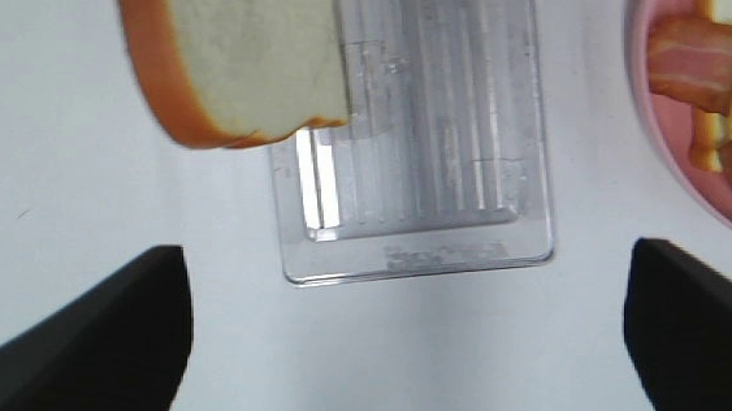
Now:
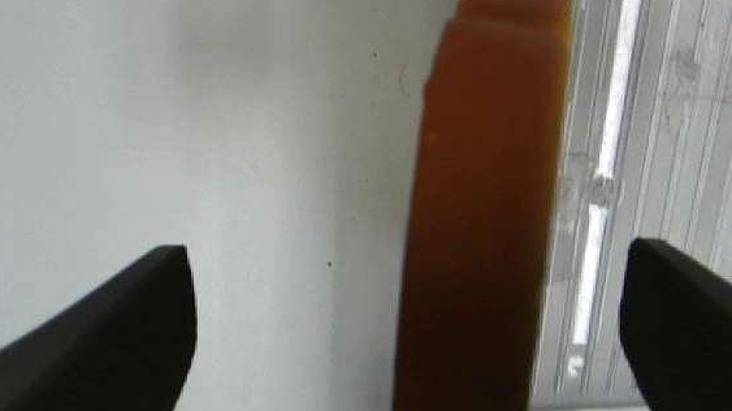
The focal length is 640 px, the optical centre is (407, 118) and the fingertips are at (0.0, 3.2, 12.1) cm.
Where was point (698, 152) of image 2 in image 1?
[456, 29]
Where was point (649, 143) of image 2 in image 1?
[419, 27]
